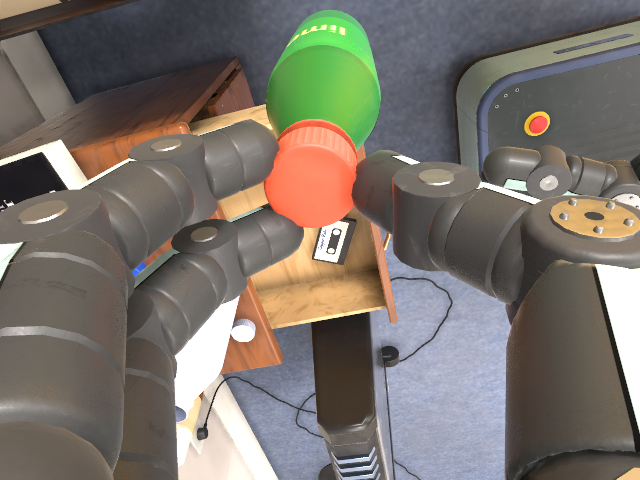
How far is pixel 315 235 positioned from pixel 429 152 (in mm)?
489

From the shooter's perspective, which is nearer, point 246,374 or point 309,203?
point 309,203

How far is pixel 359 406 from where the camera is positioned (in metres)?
0.73

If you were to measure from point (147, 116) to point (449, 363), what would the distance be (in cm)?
132.5

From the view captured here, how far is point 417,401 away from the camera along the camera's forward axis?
1676 millimetres

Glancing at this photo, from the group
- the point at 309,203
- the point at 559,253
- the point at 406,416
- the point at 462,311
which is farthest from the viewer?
the point at 406,416

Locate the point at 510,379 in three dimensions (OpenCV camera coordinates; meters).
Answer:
(0.033, 0.024, 0.074)

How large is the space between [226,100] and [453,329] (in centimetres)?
108.8

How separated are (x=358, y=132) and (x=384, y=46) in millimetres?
919

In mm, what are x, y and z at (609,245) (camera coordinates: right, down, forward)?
(56, 1, 84)

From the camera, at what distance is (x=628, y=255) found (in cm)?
8.1

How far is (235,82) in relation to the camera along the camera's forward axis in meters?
0.87

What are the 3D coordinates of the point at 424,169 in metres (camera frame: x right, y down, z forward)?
(0.031, -0.021, 0.127)

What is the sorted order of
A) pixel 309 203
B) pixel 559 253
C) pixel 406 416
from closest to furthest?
pixel 559 253 → pixel 309 203 → pixel 406 416

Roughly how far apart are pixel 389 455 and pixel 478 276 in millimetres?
1095

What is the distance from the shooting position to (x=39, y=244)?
7.9 centimetres

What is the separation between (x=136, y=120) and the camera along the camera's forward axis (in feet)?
2.14

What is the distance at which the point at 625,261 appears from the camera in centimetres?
8.1

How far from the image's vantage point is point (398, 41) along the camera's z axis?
3.245 ft

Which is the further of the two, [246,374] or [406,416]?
[406,416]

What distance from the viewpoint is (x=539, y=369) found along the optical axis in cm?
6.7

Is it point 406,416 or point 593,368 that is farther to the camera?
point 406,416

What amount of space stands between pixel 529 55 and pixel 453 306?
80.7 centimetres
